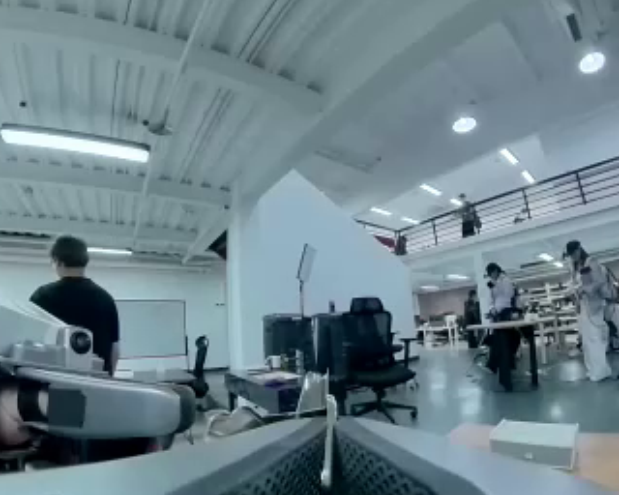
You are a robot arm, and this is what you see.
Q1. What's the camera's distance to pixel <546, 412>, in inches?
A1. 67.6

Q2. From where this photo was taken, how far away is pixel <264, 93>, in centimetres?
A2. 194.3

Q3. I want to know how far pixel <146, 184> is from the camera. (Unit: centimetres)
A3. 285.3

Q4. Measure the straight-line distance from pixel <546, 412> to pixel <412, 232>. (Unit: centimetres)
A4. 480.3

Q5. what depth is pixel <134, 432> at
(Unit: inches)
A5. 4.7

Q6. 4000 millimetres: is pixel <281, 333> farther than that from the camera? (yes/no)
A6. no

